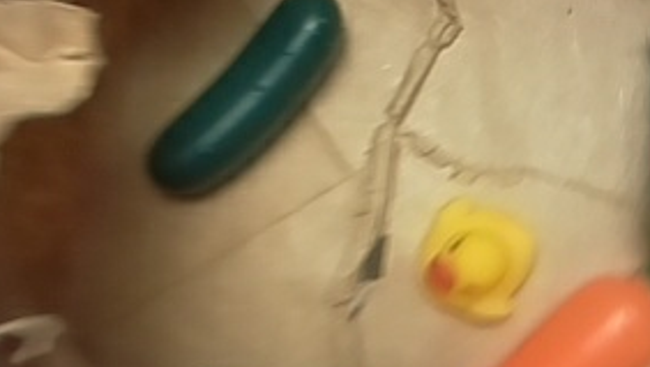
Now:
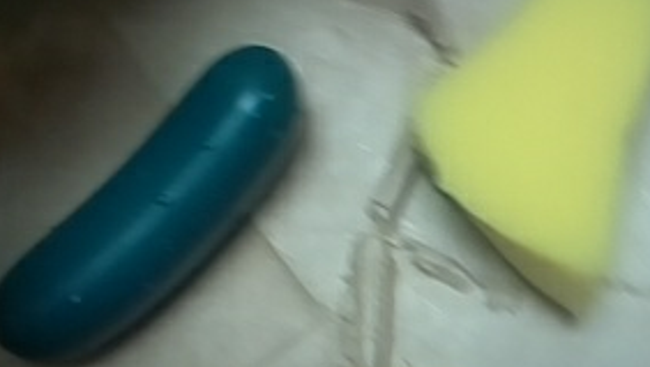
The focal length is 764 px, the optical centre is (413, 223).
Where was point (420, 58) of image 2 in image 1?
[429, 9]
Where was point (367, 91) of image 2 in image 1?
[391, 28]
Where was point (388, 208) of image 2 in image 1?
[398, 109]
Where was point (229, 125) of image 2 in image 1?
[300, 39]
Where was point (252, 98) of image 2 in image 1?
[314, 21]
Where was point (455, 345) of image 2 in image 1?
[432, 200]
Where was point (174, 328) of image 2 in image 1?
[251, 173]
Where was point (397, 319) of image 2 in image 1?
[397, 181]
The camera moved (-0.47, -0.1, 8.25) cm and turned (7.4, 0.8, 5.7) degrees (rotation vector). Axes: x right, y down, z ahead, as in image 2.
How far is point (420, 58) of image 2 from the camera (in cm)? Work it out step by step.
Same point in image 1: (429, 9)
Lens distortion: small
Without the rotation = (429, 9) rotated by (-7.4, -0.8, -5.7) degrees = (402, 112)
Shift in y = 112 - 58 = 54 px
Pixels from centre = 112 - 223 = -111 px
Depth = (focal length * move down - pixels from centre * move ahead) / shift = (764 * (-0.1) - (-111) * 8.25) / 54 = (-76.4 - (-915.75)) / 54 = 839.35 / 54 = 15.5 cm
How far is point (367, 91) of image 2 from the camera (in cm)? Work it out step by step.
Same point in image 1: (391, 28)
Lens distortion: small
Without the rotation = (391, 28) rotated by (-7.4, -0.8, -5.7) degrees = (367, 134)
Shift in y = 134 - 91 = 43 px
Pixels from centre = 134 - 223 = -89 px
Depth = (focal length * move down - pixels from centre * move ahead) / shift = (764 * (-0.1) - (-89) * 8.25) / 43 = (-76.4 - (-734.25)) / 43 = 657.85 / 43 = 15.3 cm
